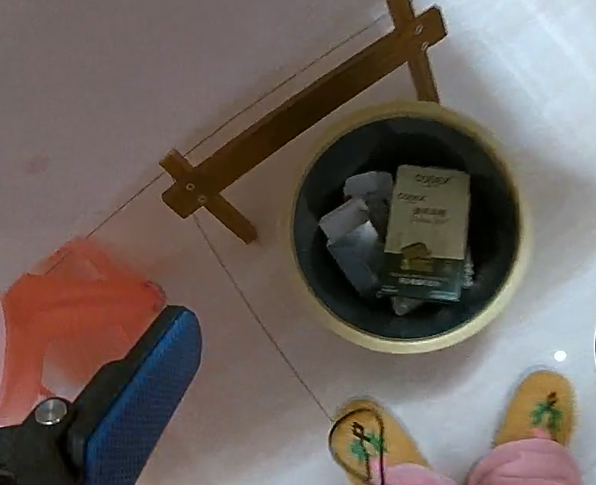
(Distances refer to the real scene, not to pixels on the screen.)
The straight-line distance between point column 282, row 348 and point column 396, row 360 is 16.4 cm.
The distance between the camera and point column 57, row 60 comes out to 12.0 cm.
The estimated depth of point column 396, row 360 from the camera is 66.0 cm.
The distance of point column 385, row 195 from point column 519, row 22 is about 38.7 cm.
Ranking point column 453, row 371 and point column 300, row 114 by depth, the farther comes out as point column 453, row 371.
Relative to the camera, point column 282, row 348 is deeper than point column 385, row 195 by 11.4 cm.
